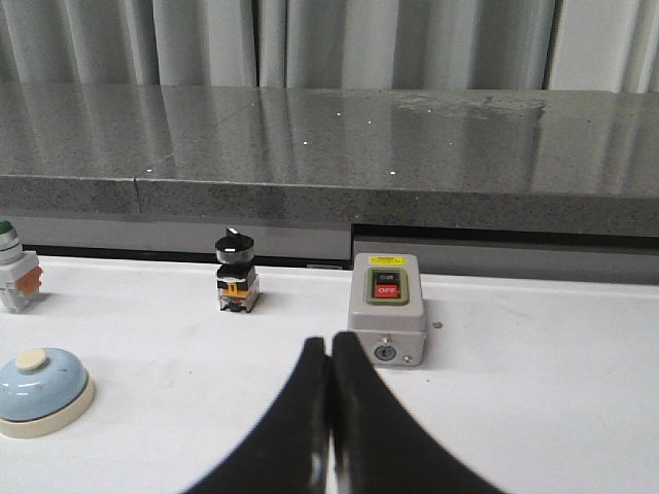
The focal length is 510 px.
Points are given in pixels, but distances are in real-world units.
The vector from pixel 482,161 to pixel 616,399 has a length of 30 centimeters.
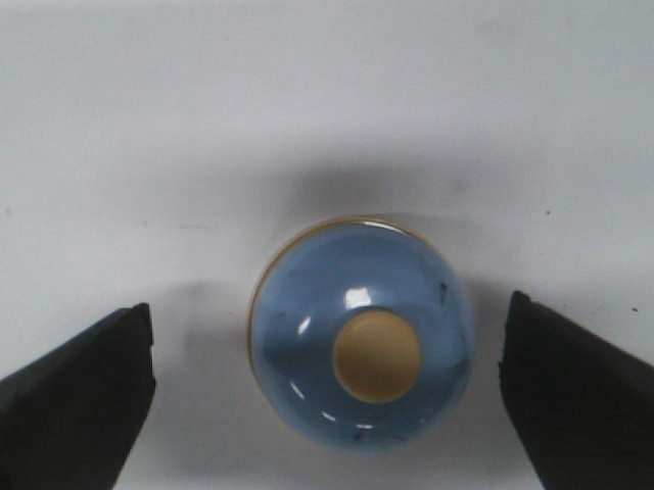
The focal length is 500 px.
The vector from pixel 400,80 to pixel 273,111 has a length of 4 centimeters.
